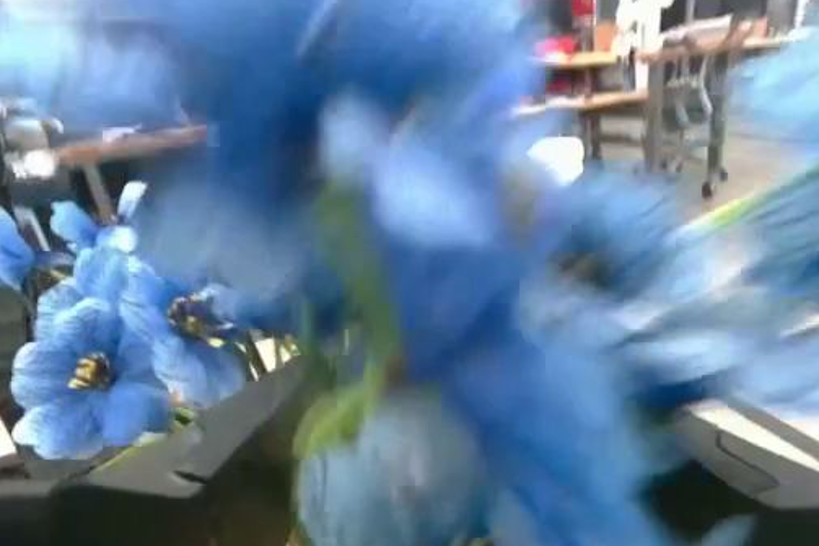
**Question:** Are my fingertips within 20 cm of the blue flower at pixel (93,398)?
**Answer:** Yep

